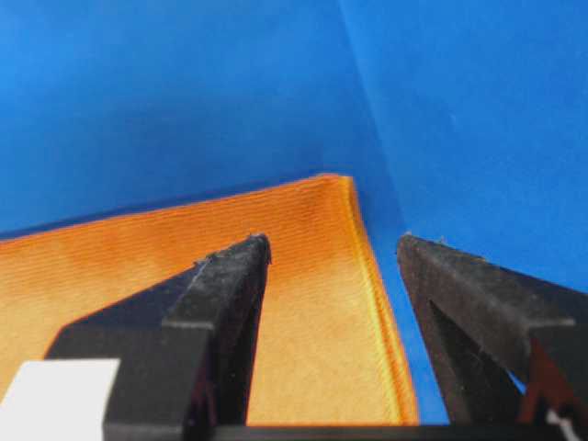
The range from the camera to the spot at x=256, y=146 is 28.9 centimetres.
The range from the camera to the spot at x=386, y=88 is 30.6 centimetres.
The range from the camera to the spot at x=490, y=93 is 31.3 centimetres.
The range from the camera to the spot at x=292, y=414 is 26.0 centimetres.
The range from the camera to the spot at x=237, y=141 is 28.8 centimetres.
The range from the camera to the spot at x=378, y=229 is 28.7 centimetres.
